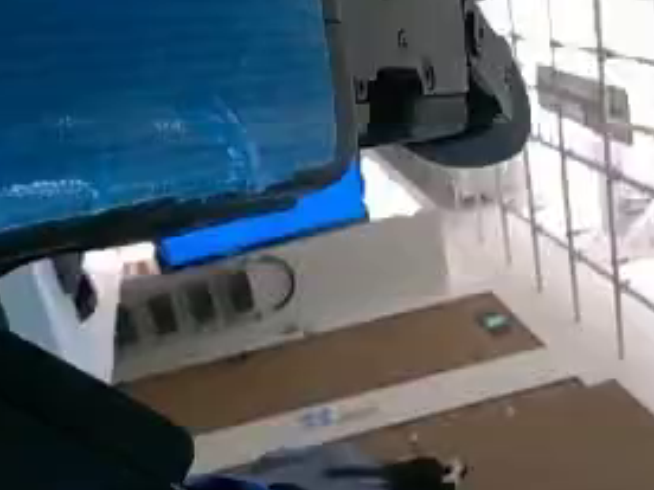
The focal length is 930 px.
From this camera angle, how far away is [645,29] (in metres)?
3.815

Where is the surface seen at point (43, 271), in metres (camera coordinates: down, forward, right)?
(0.036, 1.215, -0.365)

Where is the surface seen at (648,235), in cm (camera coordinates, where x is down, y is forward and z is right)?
(-3.9, 410.4, 142.3)

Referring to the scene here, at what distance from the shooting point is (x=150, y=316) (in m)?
4.944

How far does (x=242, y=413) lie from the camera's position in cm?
404.3

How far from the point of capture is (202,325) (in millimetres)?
4897

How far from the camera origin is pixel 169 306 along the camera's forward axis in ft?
16.238

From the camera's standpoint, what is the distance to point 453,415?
3714 millimetres

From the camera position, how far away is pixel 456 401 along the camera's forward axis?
12.520 feet

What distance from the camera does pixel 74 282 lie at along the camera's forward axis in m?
1.349

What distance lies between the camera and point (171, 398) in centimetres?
425.8
